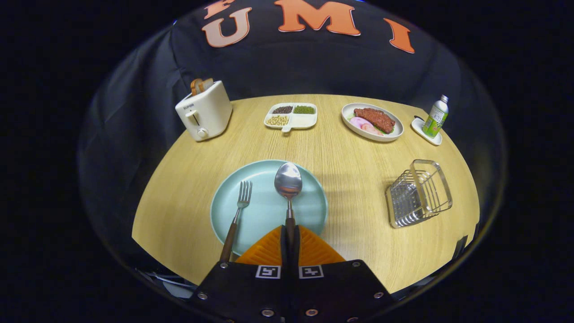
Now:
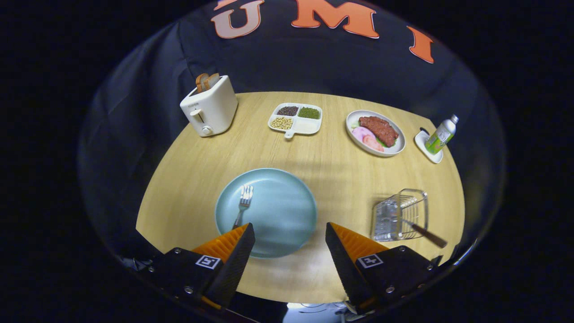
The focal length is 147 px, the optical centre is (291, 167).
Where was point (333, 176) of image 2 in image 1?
[337, 165]
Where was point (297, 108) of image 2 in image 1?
[292, 107]
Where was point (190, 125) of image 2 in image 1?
[185, 132]
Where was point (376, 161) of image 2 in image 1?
[378, 147]
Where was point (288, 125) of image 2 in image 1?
[284, 122]
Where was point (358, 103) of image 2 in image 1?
[351, 99]
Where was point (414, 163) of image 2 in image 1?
[416, 146]
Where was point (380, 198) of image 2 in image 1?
[391, 181]
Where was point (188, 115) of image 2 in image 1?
[183, 118]
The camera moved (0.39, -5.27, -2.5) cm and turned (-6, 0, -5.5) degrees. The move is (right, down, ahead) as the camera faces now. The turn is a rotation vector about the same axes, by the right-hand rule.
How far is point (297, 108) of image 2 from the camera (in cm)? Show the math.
In image 1: (292, 107)
Lens distortion: too large to triangulate
Estimated depth ≈ 45.7 cm
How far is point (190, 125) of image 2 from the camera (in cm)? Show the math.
In image 1: (185, 132)
Lens distortion: too large to triangulate
Estimated depth ≈ 47.3 cm
